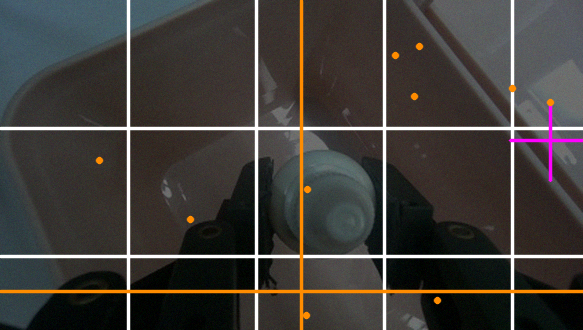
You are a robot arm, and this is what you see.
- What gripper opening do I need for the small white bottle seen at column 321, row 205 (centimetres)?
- 3 cm
